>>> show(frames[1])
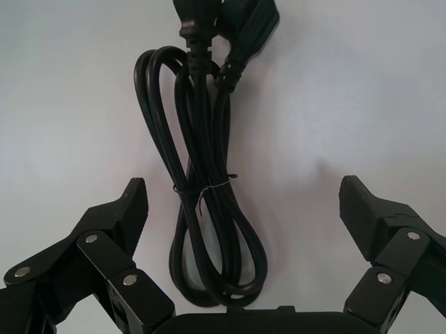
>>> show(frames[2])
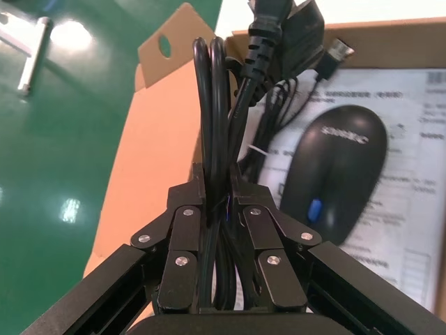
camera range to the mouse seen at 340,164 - 22.4 cm
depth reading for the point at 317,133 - 23.7 cm
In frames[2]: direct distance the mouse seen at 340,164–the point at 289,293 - 15.9 cm
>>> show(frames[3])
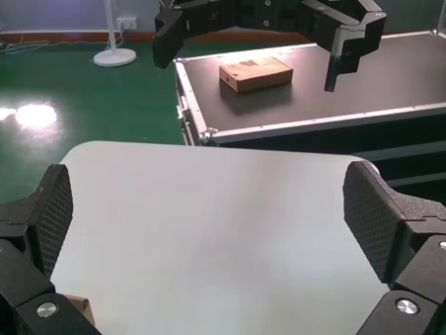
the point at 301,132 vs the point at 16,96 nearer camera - the point at 301,132
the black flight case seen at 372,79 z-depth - 162.4 cm
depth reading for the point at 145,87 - 278.9 cm
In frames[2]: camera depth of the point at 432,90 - 23.5 cm
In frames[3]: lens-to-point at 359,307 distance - 57.6 cm
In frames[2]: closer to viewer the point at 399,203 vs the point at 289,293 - the point at 289,293
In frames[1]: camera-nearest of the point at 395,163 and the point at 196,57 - the point at 196,57
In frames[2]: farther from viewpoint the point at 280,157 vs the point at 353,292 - the point at 280,157
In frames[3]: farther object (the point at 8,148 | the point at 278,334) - the point at 8,148
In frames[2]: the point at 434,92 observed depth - 23.4 cm
